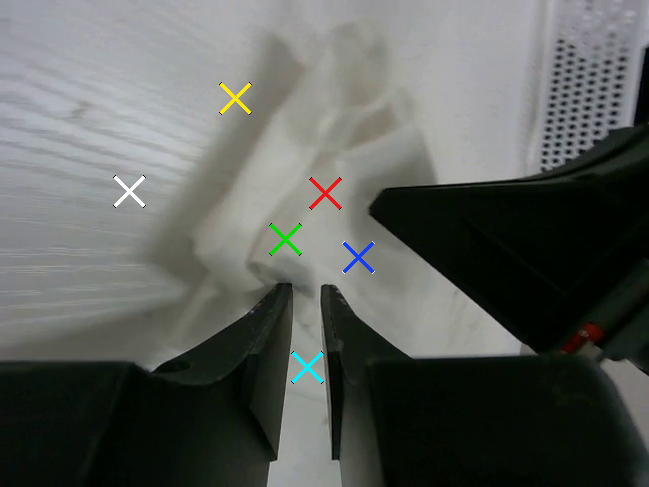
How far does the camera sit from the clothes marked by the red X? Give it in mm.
162 mm.
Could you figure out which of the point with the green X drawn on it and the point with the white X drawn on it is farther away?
The point with the green X drawn on it.
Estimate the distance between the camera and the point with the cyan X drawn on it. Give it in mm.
199 mm.
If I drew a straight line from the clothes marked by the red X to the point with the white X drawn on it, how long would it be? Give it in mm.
74 mm.
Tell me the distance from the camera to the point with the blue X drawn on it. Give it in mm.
189 mm.
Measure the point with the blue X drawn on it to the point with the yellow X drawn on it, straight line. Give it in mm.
89 mm.
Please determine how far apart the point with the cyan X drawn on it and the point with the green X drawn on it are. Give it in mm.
81 mm.
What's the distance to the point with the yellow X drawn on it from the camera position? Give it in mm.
143 mm.
